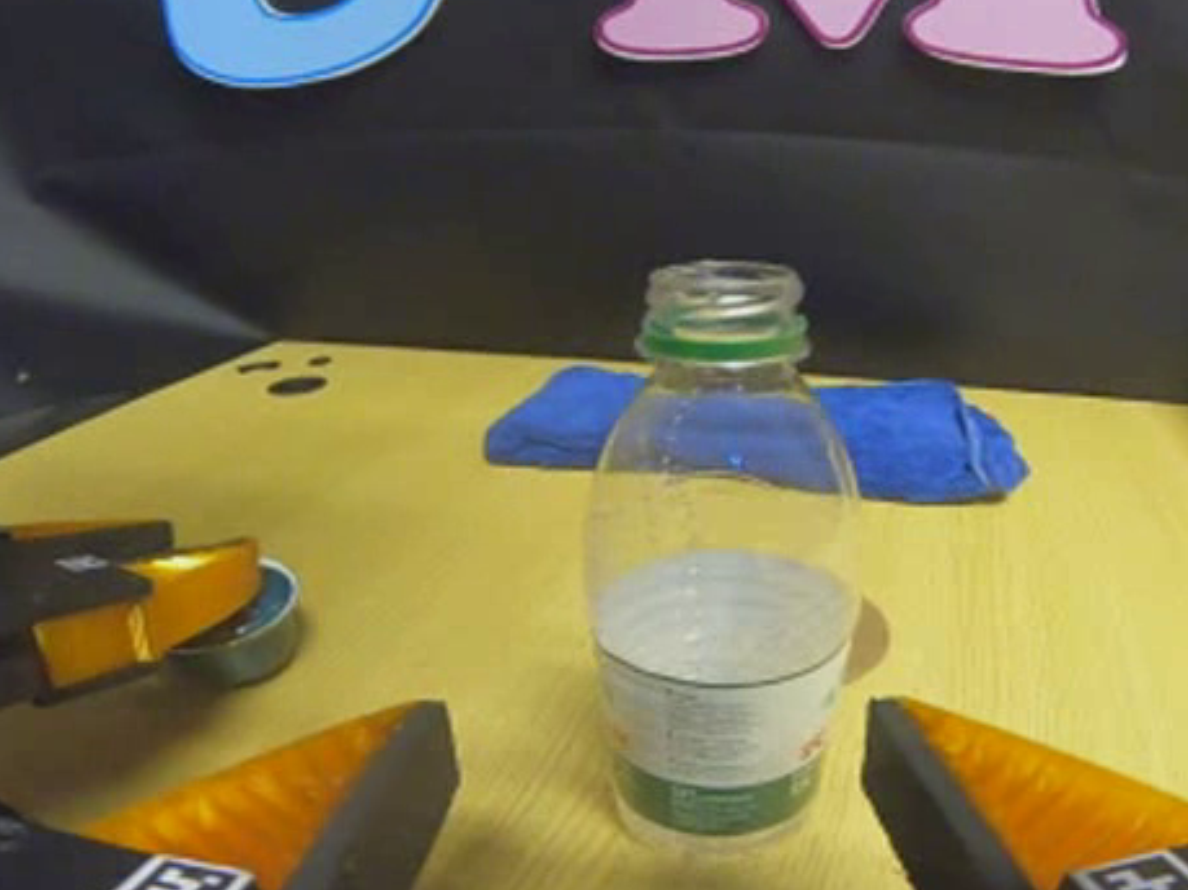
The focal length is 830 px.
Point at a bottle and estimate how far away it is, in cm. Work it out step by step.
Location: (718, 510)
Endpoints: (588, 556), (850, 556)
Span in pixels = 850 - 588 = 262 px
Physical span ≈ 6.4 cm
Distance from the camera = focal length * physical span / span in pixels = 830 * 6.4 / 262 = 20.3 cm
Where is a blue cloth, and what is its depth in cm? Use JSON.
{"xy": [935, 454], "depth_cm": 55.6}
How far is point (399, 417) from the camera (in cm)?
66.9
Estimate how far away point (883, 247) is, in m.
0.62
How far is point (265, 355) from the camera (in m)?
0.84
